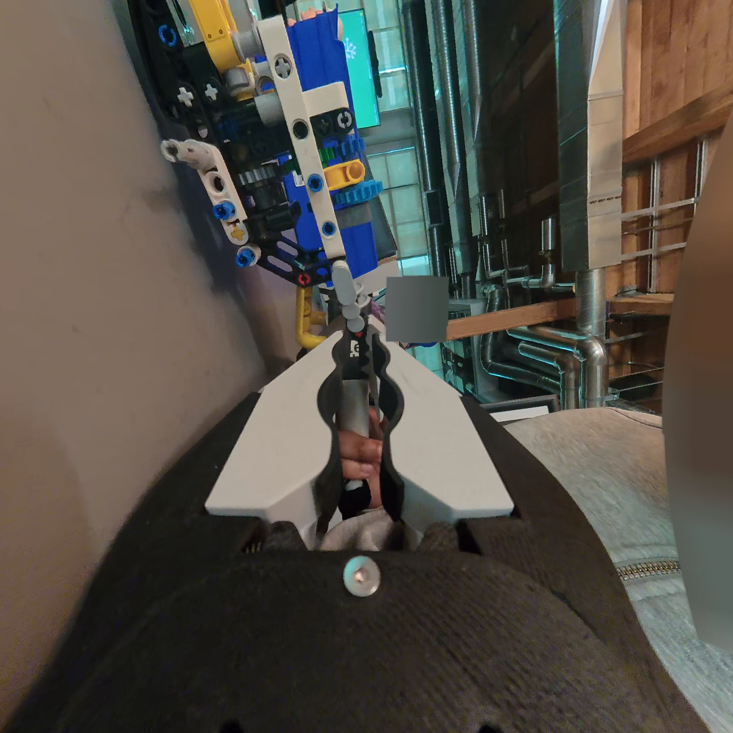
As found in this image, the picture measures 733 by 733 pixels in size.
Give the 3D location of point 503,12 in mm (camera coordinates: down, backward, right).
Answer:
(-4015, -3487, 1556)

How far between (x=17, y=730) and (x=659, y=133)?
3.367 metres

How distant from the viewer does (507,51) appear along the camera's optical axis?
139.78 inches

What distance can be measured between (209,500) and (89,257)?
0.060 m

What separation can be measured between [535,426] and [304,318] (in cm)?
26.3

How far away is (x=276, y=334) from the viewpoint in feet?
0.724

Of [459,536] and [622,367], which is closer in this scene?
[459,536]

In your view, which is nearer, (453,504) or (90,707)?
(90,707)

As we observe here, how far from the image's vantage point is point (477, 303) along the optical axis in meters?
4.358

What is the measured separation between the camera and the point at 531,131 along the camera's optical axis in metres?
3.407

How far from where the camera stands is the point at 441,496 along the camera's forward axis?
0.066m

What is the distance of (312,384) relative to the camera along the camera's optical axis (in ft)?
0.326

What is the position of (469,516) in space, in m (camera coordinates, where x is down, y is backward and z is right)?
(0.031, -0.063, 0.021)

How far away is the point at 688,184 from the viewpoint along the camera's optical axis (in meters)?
2.332

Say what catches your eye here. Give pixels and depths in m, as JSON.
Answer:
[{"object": "pale table", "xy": [79, 277], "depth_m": 0.065}, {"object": "lego model", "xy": [293, 166], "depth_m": 0.121}]

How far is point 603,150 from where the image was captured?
2.177m

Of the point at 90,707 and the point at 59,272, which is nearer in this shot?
the point at 90,707

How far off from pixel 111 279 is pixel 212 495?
0.057 metres
